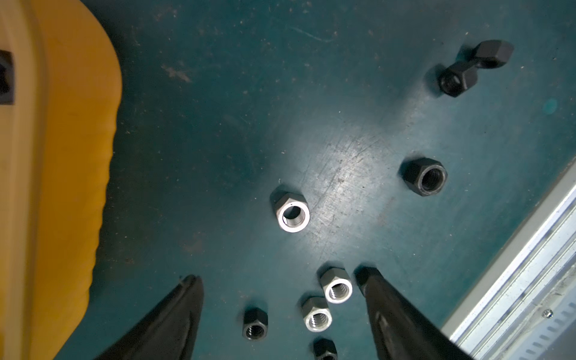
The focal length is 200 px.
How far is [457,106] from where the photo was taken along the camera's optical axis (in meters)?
0.146

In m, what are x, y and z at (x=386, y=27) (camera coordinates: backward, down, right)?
(-0.127, -0.086, 0.064)

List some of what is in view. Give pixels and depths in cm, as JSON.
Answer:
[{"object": "black nut", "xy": [255, 324], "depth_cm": 16.7}]

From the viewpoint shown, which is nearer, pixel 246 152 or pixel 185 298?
pixel 185 298

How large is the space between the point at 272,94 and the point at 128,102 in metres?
0.088

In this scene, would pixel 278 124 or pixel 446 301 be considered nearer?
pixel 278 124

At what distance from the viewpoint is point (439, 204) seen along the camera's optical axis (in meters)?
0.168

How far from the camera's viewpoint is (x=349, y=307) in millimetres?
187

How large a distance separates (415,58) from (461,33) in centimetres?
3.3

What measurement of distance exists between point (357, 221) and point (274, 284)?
0.085 metres

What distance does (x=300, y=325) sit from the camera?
18.7 centimetres

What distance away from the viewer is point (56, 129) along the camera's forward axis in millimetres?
77

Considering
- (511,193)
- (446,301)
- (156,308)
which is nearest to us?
(156,308)

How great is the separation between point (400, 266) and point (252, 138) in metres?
0.166

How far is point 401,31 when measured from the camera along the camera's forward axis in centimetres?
12.9

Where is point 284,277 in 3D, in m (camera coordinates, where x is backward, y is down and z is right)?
(-0.170, 0.082, 0.000)

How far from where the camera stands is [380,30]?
0.127m

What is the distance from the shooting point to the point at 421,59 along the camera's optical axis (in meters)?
0.135
